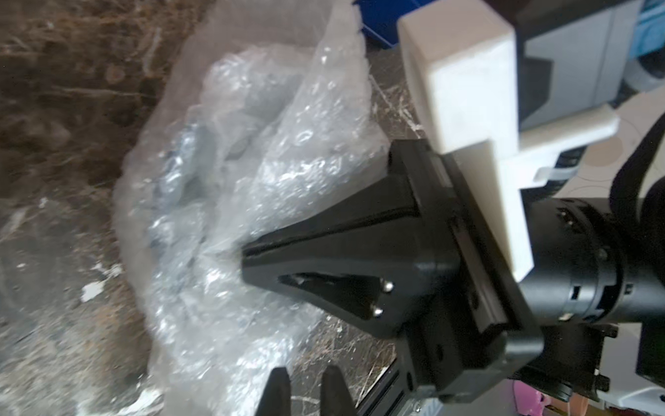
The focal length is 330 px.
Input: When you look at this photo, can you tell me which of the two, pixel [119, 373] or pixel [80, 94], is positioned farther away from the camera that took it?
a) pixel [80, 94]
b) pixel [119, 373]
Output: b
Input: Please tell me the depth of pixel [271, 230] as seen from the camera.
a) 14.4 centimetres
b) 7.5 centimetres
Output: a
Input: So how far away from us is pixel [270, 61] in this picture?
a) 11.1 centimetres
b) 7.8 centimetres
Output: a
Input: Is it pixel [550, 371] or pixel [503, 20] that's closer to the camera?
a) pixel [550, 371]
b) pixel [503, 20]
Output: b
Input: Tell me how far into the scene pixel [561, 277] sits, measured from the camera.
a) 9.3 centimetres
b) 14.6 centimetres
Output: b
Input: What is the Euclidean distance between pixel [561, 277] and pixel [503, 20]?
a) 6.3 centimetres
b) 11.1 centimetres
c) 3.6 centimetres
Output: b
